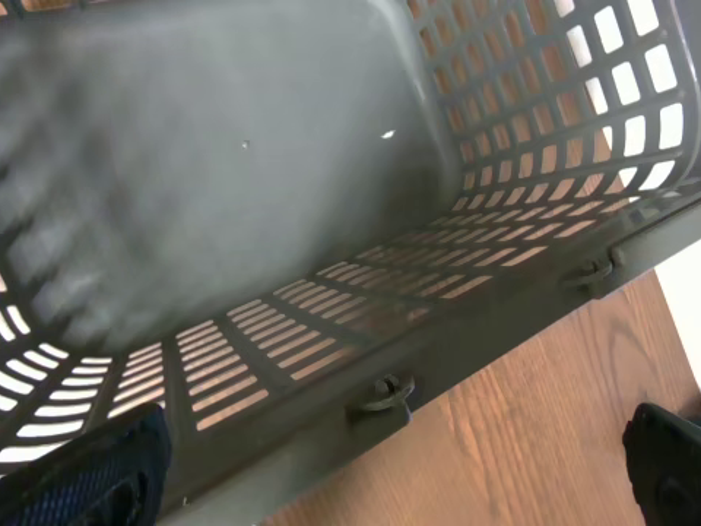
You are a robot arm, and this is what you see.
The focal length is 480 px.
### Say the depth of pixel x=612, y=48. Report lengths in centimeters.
The depth is 28.3 centimeters.

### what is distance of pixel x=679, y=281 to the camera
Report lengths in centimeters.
It's about 54.7 centimeters away.

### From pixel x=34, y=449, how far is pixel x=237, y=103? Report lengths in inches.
Straight line: 11.5 inches.

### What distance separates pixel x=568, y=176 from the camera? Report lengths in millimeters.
335 millimeters or so.

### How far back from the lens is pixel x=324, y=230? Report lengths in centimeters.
I'd estimate 42.7 centimeters.

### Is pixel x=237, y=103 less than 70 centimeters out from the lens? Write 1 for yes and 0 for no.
1

